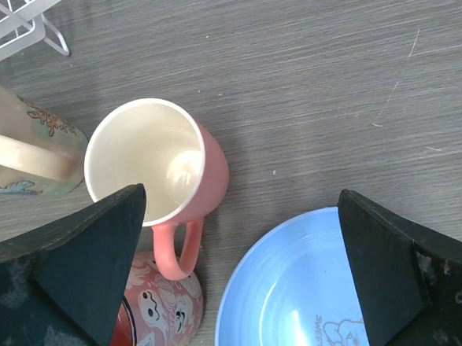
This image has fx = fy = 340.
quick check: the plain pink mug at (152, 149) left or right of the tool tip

left

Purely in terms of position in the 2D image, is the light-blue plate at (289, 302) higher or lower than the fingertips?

lower

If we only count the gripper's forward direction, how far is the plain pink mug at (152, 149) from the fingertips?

97 mm

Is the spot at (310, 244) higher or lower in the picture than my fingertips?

lower

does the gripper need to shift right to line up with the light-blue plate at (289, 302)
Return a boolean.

true

